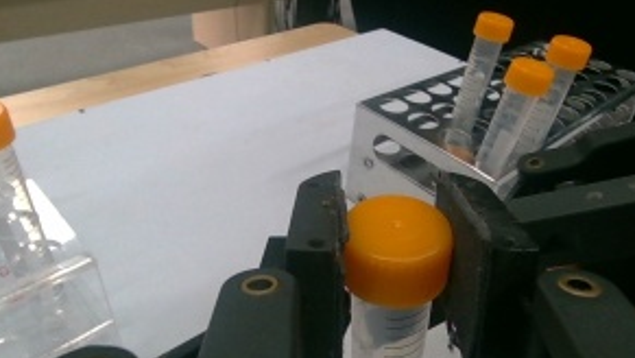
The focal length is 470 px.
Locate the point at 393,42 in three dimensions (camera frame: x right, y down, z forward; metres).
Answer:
(0.096, -0.170, 0.597)

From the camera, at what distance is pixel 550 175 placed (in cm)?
13.1

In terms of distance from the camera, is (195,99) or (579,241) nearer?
(579,241)

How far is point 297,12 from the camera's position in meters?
1.57

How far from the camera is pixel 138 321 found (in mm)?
239

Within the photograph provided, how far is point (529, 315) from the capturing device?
0.07 metres

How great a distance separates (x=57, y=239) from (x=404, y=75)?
1.350 ft

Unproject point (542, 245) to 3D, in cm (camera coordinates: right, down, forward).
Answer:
(5.9, 1.7, 12.0)

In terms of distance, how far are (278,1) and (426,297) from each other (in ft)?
6.16

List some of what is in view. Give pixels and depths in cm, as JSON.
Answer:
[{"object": "orange-capped tube", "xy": [389, 315], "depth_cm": 9.7}]

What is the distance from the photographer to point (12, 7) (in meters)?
1.33

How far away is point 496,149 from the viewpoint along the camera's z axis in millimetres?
247

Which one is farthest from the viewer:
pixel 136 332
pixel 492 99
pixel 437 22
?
pixel 437 22

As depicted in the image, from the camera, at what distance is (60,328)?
0.18 metres

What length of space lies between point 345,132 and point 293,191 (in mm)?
97

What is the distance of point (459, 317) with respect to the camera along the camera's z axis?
0.09 metres

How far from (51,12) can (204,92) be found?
120.8 cm

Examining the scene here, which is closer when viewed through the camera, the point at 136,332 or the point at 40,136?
the point at 136,332
